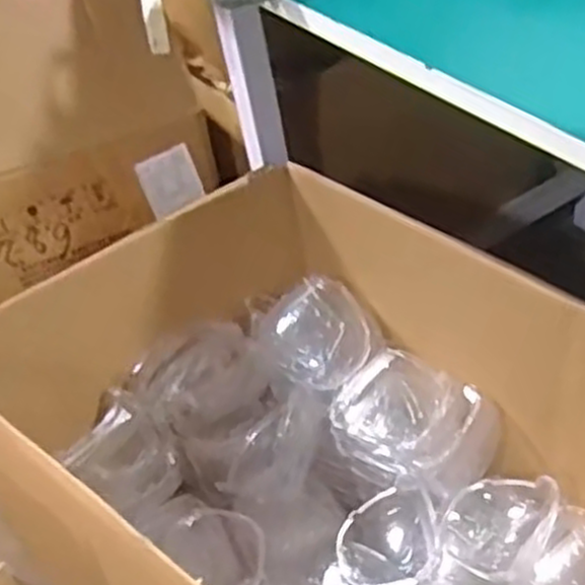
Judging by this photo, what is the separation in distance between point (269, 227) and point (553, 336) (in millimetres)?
387

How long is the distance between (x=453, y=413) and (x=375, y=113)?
53.0 cm

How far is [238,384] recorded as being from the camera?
0.993 meters

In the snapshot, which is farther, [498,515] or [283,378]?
[283,378]

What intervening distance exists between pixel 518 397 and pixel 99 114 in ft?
2.058

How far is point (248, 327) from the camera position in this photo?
1042 millimetres

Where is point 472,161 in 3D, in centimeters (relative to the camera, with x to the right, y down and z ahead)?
(31.1, -21.7, 136.0)

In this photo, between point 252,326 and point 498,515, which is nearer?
point 498,515

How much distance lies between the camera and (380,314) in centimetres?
104.0

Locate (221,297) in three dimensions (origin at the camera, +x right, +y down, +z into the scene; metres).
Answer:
(-0.084, 0.013, 1.055)

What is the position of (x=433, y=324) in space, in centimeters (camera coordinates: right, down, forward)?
(18.2, 4.2, 100.0)

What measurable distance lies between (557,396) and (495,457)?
0.145 meters

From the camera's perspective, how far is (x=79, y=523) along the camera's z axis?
667 mm

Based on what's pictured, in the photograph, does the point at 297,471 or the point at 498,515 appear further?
the point at 297,471

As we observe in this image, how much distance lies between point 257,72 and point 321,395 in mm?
408

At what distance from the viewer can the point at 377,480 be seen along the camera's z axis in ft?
3.224

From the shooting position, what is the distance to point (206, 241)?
1.011m

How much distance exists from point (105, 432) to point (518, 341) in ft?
1.600

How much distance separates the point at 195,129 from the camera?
117.7cm

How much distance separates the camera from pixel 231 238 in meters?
1.025

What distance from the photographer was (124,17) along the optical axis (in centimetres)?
106.3
